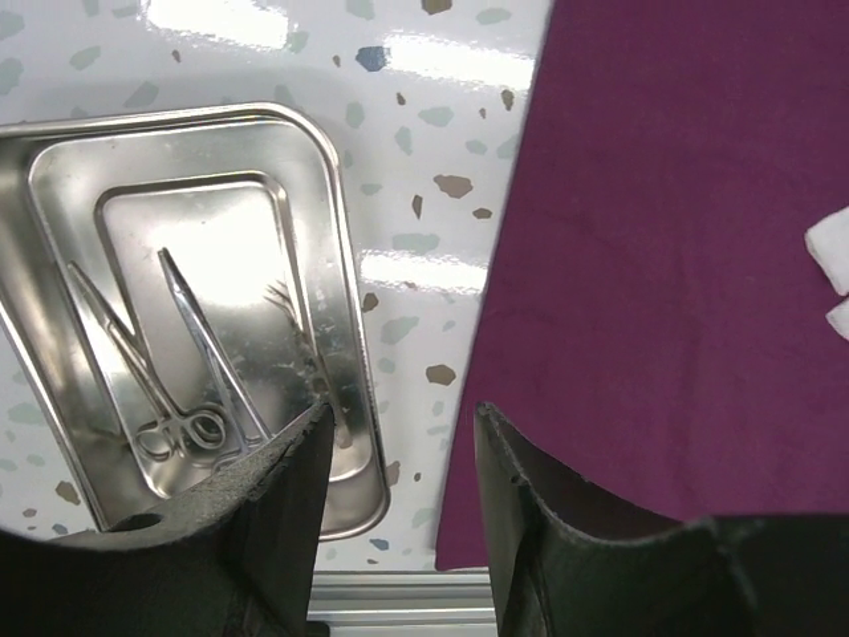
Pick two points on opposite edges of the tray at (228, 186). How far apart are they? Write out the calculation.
Physical size ≈ 15.7 cm
Opposite edges: (20, 355), (357, 304)
Apparent size = √((357 − 20)² + (355 − 304)²) = 341 px
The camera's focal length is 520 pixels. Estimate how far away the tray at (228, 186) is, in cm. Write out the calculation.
Distance from the camera = focal length × physical size / apparent size = 520 × 15.7 / 341 = 23.9 cm
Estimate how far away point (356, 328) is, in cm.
25.5
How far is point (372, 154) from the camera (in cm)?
26.3
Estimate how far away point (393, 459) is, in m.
0.341
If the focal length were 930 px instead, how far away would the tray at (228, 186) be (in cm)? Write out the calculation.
Distance from the camera = focal length × physical size / apparent size = 930 × 15.7 / 341 = 42.8 cm
